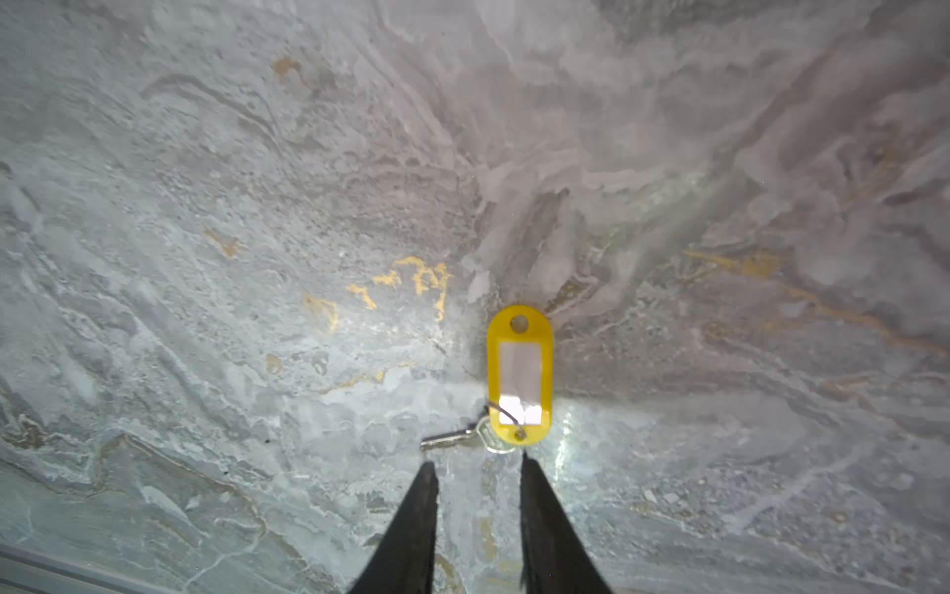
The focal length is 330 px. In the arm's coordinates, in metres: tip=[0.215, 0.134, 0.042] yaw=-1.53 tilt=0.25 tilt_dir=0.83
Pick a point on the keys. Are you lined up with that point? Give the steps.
Keys: pixel (520, 391)
Spot straight below the gripper: (489, 408)
Error right in the image ≈ 0.011 m
Error up in the image ≈ 0.008 m
Image right, in the arm's axes = (cos(yaw), sin(yaw)) = (cos(-1.53), sin(-1.53)) = (0.041, -0.999)
Image up, in the arm's axes = (-sin(yaw), cos(yaw)) = (0.999, 0.041)
Move = error right × image right + error up × image up = 0.011 × (0.041, -0.999) + 0.008 × (0.999, 0.041) = (0.008, -0.011) m
Goal = tip + move = (0.215, 0.134) + (0.008, -0.011) = (0.223, 0.123) m
Length of the move = √(0.008² + (-0.011)²) = 0.014 m
Lined up (within 0.02 m)? 0.014 < 0.02, so yes
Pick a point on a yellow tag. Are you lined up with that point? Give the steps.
Yellow tag: pixel (520, 354)
Spot straight below the gripper: (489, 408)
Error right in the image ≈ 0.011 m
Error up in the image ≈ 0.022 m
Image right, in the arm's axes = (cos(yaw), sin(yaw)) = (cos(-1.53), sin(-1.53)) = (0.041, -0.999)
Image up, in the arm's axes = (-sin(yaw), cos(yaw)) = (0.999, 0.041)
Move = error right × image right + error up × image up = 0.011 × (0.041, -0.999) + 0.022 × (0.999, 0.041) = (0.022, -0.010) m
Goal = tip + move = (0.215, 0.134) + (0.022, -0.010) = (0.237, 0.124) m
Length of the move = √(0.022² + (-0.010)²) = 0.024 m
Lined up (within 0.02 m)? 0.024 ≥ 0.02, so no
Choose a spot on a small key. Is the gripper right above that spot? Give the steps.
Small key: pixel (448, 438)
Spot straight below the gripper: (489, 408)
Error right in the image ≈ -0.017 m
Error up in the image ≈ -0.016 m
Image right, in the arm's axes = (cos(yaw), sin(yaw)) = (cos(-1.53), sin(-1.53)) = (0.041, -0.999)
Image up, in the arm's axes = (-sin(yaw), cos(yaw)) = (0.999, 0.041)
Move = error right × image right + error up × image up = -0.017 × (0.041, -0.999) + (-0.016) × (0.999, 0.041) = (-0.017, 0.016) m
Goal = tip + move = (0.215, 0.134) + (-0.017, 0.016) = (0.198, 0.150) m
Length of the move = √((-0.017)² + 0.016²) = 0.023 m
Lined up (within 0.02 m)? 0.023 ≥ 0.02, so no
